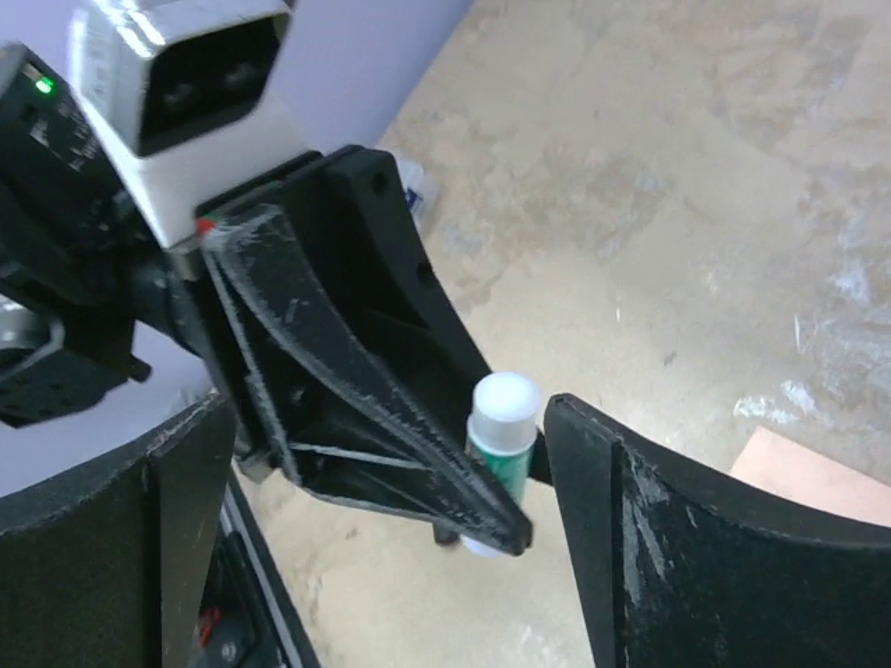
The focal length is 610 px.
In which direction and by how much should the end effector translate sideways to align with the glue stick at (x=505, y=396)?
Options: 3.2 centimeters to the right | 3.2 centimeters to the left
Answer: 3.2 centimeters to the right
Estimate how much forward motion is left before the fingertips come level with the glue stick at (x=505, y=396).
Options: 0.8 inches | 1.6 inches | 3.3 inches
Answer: 0.8 inches
